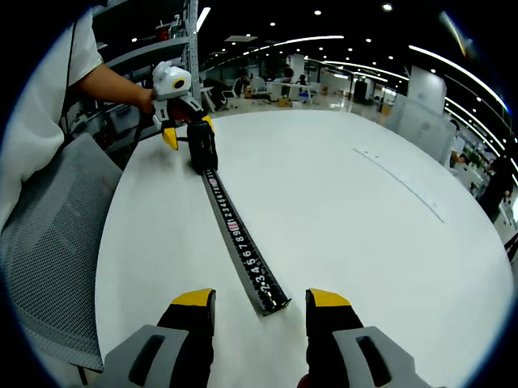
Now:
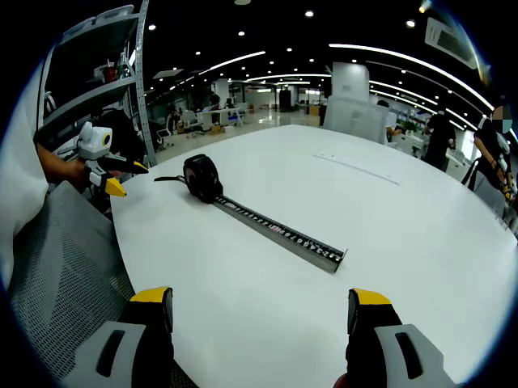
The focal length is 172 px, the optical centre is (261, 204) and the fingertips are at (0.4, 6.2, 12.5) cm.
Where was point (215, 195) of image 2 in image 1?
[208, 167]
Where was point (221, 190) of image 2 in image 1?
[216, 162]
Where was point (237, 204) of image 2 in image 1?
[220, 183]
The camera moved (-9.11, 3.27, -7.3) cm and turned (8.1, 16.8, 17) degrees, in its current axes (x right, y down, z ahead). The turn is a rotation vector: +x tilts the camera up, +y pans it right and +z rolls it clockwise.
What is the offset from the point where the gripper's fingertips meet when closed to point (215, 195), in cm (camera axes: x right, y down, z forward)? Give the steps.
Same point in image 1: (208, 167)
Lens distortion: small
Corrected for the turn = (208, 167) rotated by (-8.1, -16.8, -17) degrees = (141, 215)
Shift in x = 141 − 215 = -74 px
Pixels from centre = 141 − 261 = -120 px
Depth = (focal length × move right − pixels from centre × move ahead) / shift = (172 × (-9.11) − (-120) × (-7.3)) / (-74) = (-1566.92 − 876) / (-74) = -2442.92 / (-74) = 33.0 cm
Right of the camera ≈ -9.1 cm
Down from the camera ≈ -1.8 cm
From the fingertips = (right, down, depth) − fingertips = (-9.1, -1.8, 33.0) − (0.4, 6.2, 12.5) = (-9.5, -8.0, 20.5) cm
Would closing now pinch that exact spot? no
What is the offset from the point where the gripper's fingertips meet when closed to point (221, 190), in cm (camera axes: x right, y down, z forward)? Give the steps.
Same point in image 1: (216, 162)
Lens distortion: small
Corrected for the turn = (216, 162) rotated by (-8.1, -16.8, -17) degrees = (150, 208)
Shift in x = 150 − 221 = -71 px
Pixels from centre = 150 − 261 = -111 px
Depth = (focal length × move right − pixels from centre × move ahead) / shift = (172 × (-9.11) − (-111) × (-7.3)) / (-71) = (-1566.92 − 810.3) / (-71) = -2377.22 / (-71) = 33.5 cm
Right of the camera ≈ -8.0 cm
Down from the camera ≈ -2.8 cm
From the fingertips = (right, down, depth) − fingertips = (-8.0, -2.8, 33.5) − (0.4, 6.2, 12.5) = (-8.4, -9.0, 21.0) cm
Would closing now pinch that exact spot? no
